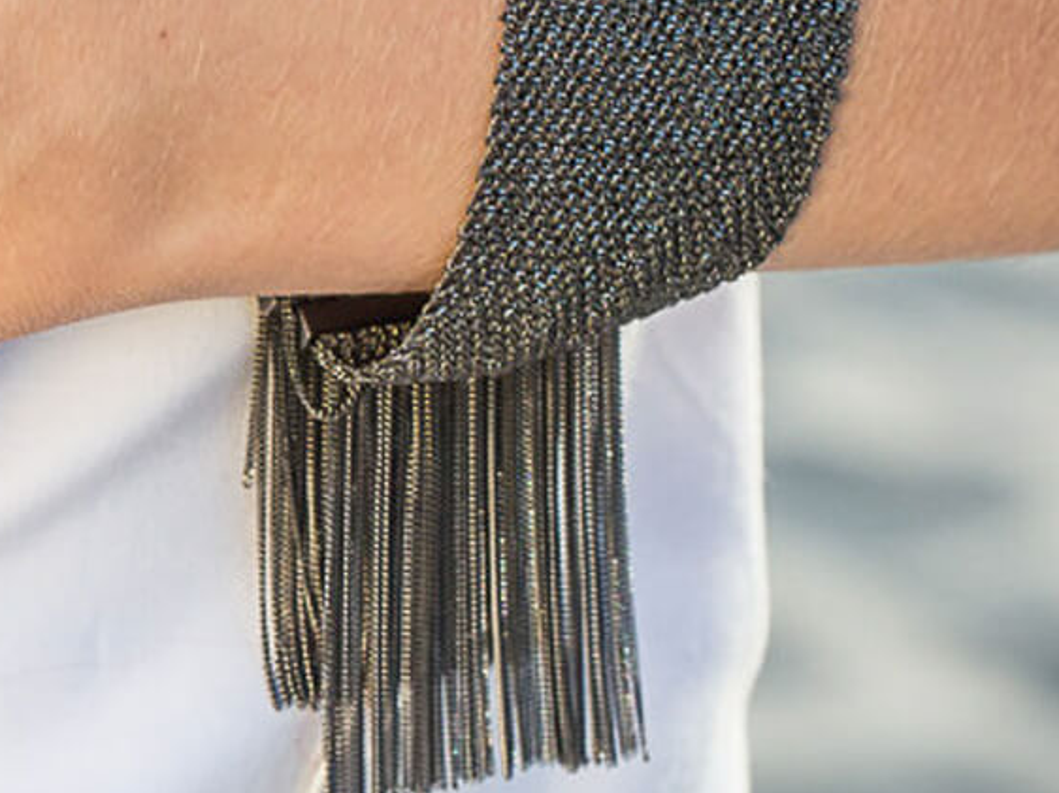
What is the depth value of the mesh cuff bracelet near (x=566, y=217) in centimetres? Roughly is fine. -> 37
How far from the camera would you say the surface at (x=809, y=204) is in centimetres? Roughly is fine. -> 38
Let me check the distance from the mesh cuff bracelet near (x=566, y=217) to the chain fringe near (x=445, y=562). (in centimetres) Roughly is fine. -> 6
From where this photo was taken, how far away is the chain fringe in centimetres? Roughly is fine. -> 42
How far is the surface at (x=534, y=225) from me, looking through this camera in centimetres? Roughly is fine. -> 37
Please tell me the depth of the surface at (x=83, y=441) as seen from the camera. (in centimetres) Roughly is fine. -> 40
